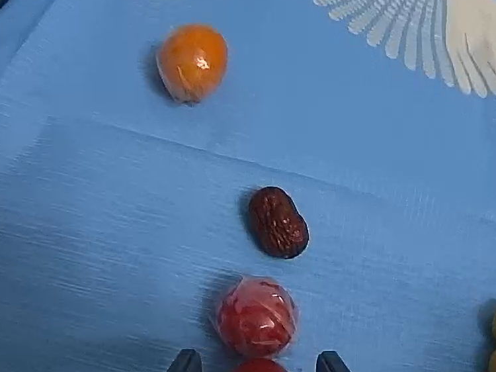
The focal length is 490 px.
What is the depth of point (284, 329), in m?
0.191
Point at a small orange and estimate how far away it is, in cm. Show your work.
Location: (193, 55)
Opposite edges: (157, 63), (226, 63)
Size in pixels = 226 - 157 = 69 px
Physical size ≈ 3.6 cm
Distance from the camera = focal length * physical size / size in pixels = 490 * 3.6 / 69 = 25.6 cm
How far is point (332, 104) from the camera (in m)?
0.284
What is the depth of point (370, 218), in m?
0.255
